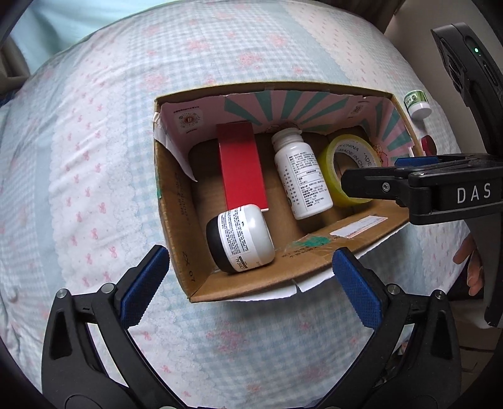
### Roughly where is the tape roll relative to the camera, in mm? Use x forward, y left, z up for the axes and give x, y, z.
(248, -143, 68)

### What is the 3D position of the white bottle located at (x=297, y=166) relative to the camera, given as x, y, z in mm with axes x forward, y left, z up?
(211, -52, 29)

